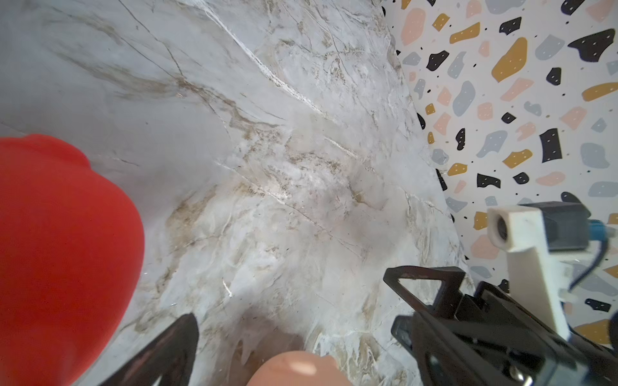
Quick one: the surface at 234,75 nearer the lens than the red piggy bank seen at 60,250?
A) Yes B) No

B

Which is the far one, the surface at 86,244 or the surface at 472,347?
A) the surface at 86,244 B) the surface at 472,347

B

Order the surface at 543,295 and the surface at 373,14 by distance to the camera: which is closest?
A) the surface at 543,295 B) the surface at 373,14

A

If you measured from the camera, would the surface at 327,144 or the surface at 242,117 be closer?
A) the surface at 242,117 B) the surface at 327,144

A

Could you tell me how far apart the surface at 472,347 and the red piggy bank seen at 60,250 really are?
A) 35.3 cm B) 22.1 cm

B

